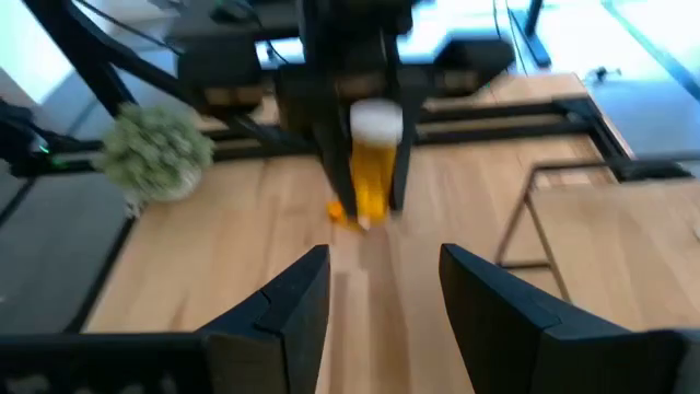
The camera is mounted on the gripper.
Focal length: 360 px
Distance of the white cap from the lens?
Depth: 7.0 inches.
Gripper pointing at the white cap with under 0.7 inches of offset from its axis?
nope
